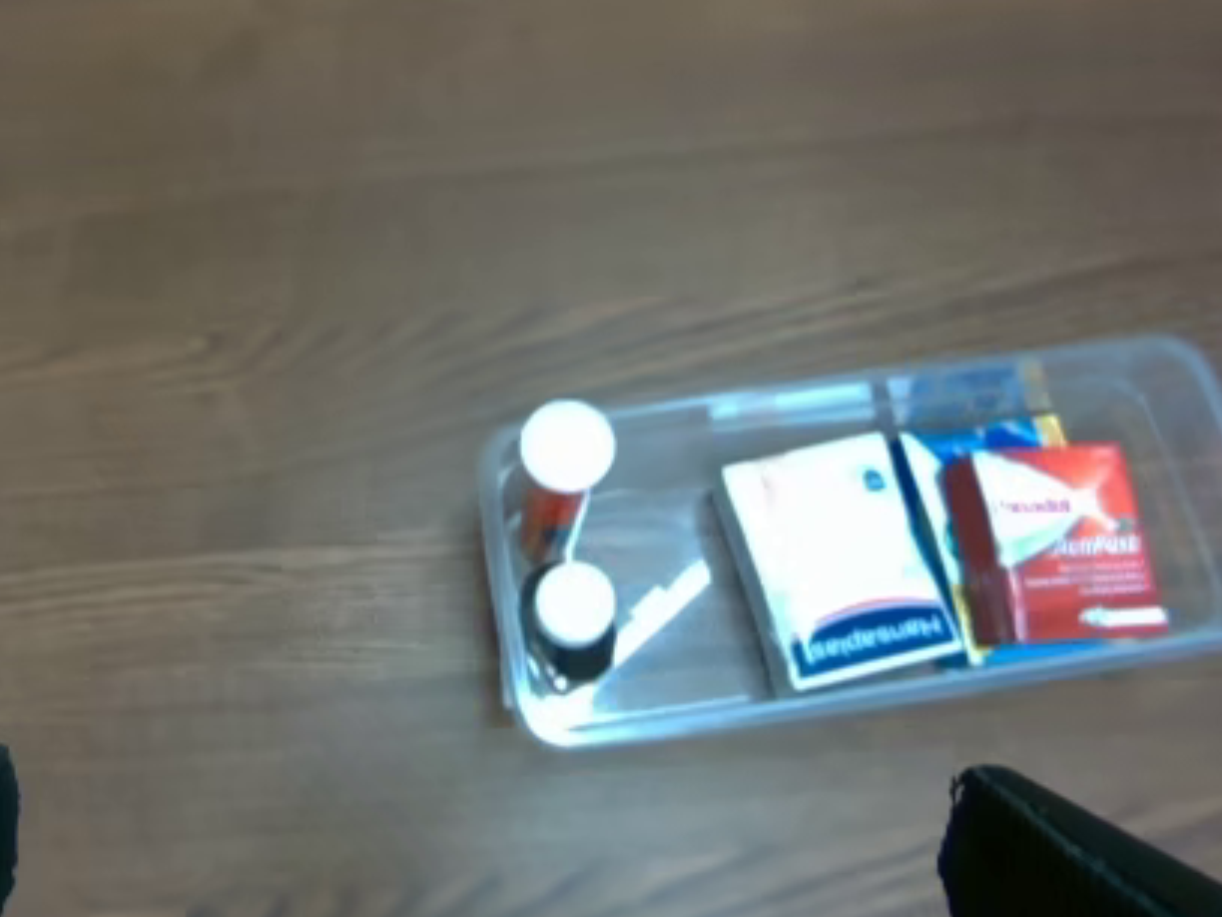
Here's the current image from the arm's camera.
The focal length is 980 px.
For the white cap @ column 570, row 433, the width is 34 mm.
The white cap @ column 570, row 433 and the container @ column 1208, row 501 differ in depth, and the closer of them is the white cap.
